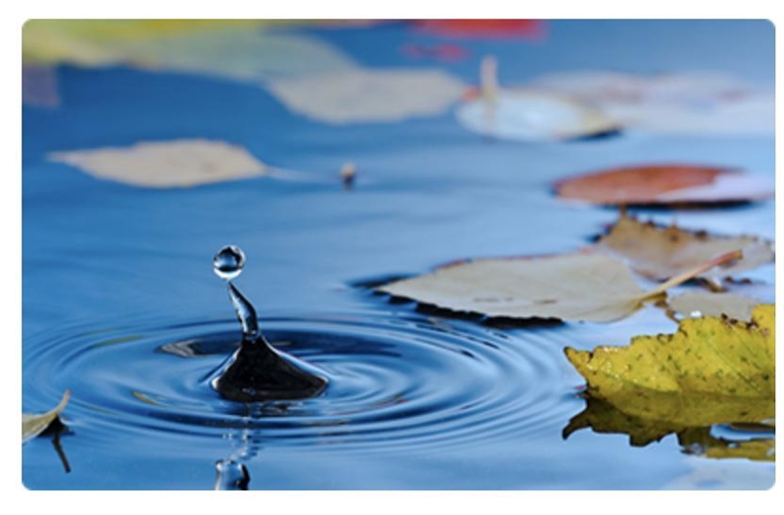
What is the true length of the leaf floating on water at pixel (537,288), not its size in pixels in mm? 59 mm.
Estimate the physical length of the brown leaf at pixel (664,185) from the picture. In mm, please. 46 mm.
Let me check the distance from the brown leaf at pixel (664,185) to the leaf floating on water at pixel (537,288). In mm, please. 95 mm.
The leaf floating on water at pixel (537,288) or the brown leaf at pixel (664,185): which one is farther away from the camera? The brown leaf.
